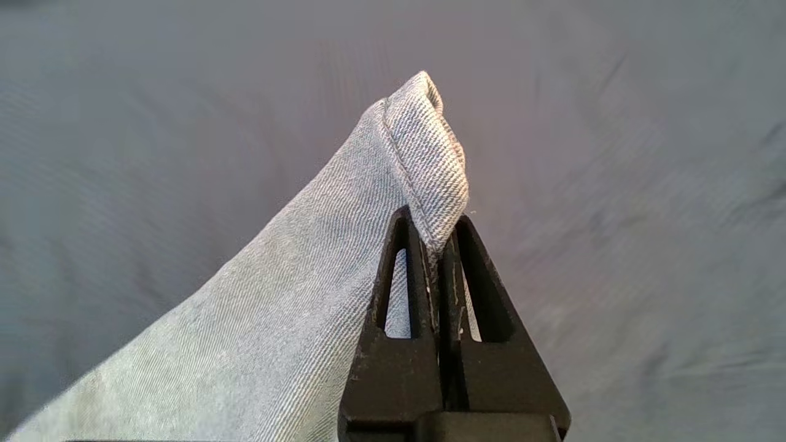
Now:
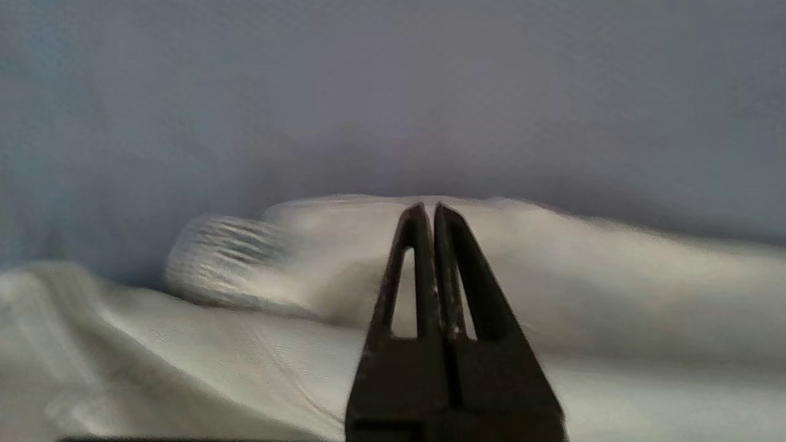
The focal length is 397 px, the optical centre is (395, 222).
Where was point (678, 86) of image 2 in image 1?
[544, 227]
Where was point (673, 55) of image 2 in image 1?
[536, 206]
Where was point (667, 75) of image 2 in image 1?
[535, 219]
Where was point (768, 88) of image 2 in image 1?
[605, 226]
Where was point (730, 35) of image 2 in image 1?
[573, 190]
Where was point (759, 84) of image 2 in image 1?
[599, 223]
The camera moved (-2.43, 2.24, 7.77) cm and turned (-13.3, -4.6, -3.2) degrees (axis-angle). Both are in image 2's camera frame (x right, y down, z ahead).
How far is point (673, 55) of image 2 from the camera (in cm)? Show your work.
Same point in image 1: (536, 206)
Lens distortion: small
With the camera's turn undone = (536, 206) rotated by (13.3, 4.6, 3.2) degrees = (582, 118)
Shift in x = 582 − 673 = -91 px
Pixels from centre = 582 − 395 = 187 px
Depth = (focal length × move right − pixels from centre × move ahead) ÷ shift = (397 × (-2.43) − 187 × 7.77) ÷ (-91) = (-964.71 − 1452.99) ÷ (-91) = -2417.7 ÷ (-91) = 26.6 cm
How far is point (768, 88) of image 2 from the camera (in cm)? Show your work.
Same point in image 1: (605, 226)
Lens distortion: small
With the camera's turn undone = (605, 226) rotated by (13.3, 4.6, 3.2) degrees = (655, 144)
Shift in x = 655 − 768 = -113 px
Pixels from centre = 655 − 395 = 260 px
Depth = (focal length × move right − pixels from centre × move ahead) ÷ shift = (397 × (-2.43) − 260 × 7.77) ÷ (-113) = (-964.71 − 2020.2) ÷ (-113) = -2984.91 ÷ (-113) = 26.4 cm
